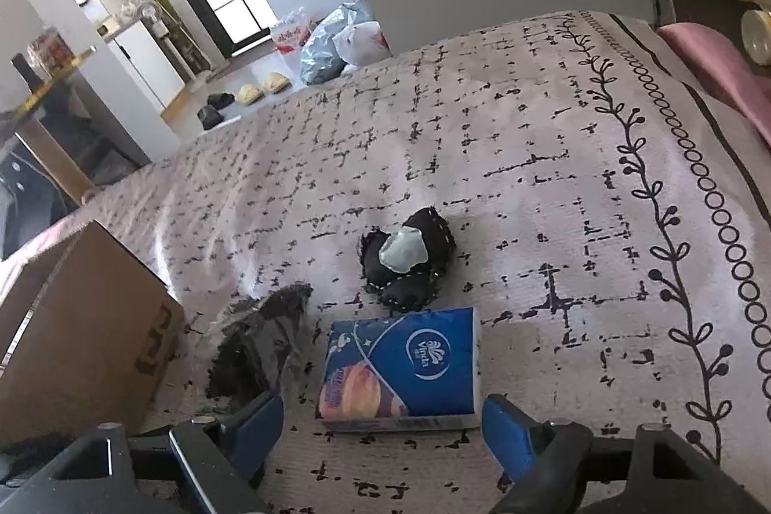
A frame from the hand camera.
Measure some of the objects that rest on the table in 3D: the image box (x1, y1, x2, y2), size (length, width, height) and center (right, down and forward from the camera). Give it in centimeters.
1. blue tissue pack: [316, 308, 481, 431], [6.8, 5.1, 1.9], [0.8, 5.1, 18.2] cm

